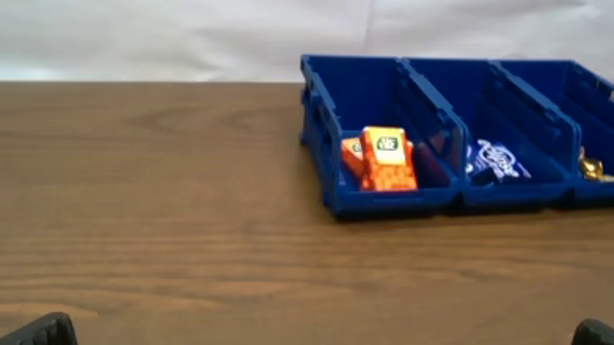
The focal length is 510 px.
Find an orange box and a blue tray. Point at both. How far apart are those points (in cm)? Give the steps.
Orange box: pixel (388, 149), depth ≈ 41.3 cm
Blue tray: pixel (537, 105), depth ≈ 44.1 cm
Offset in the image plane ≈ 14.0 cm
Depth offset = 44.1 - 41.3 = 2.8 cm
Total distance = sqrt(offset in the image plane^2 + depth offset^2) = sqrt(14.0^2 + 2.8^2) = 14.3 cm
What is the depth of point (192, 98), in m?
0.572
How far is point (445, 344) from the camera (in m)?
0.311
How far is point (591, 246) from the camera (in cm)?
40.5
